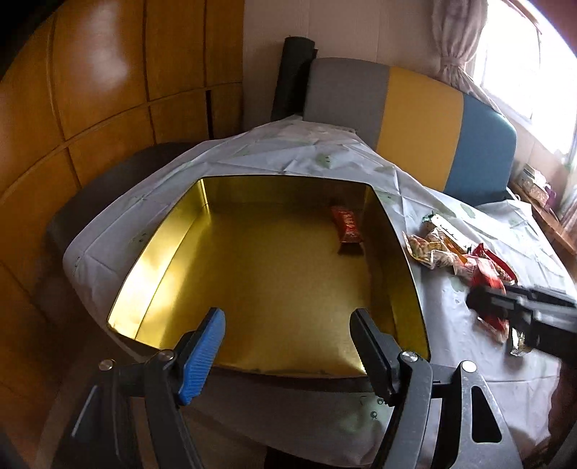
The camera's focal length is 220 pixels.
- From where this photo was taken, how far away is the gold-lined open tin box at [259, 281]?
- 24.7 centimeters.
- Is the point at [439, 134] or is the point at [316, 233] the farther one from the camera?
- The point at [439, 134].
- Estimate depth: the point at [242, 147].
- 54.5 centimeters.
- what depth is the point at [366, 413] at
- 14.4 centimeters.
